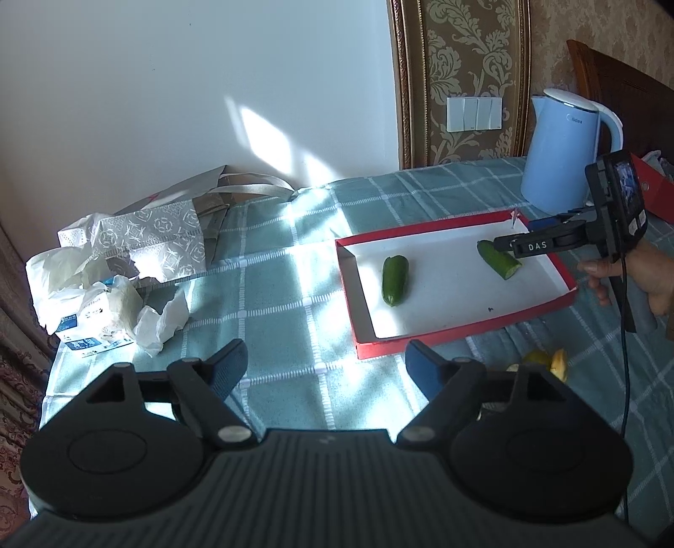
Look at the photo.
From the camera, the surface at (458, 123) is more distant than the surface at (436, 42) by 5.3 inches.
The estimated depth of the surface at (223, 224) from the camera is 22.9 inches.
In this image, the depth of the surface at (151, 225) is roughly 17.4 inches.
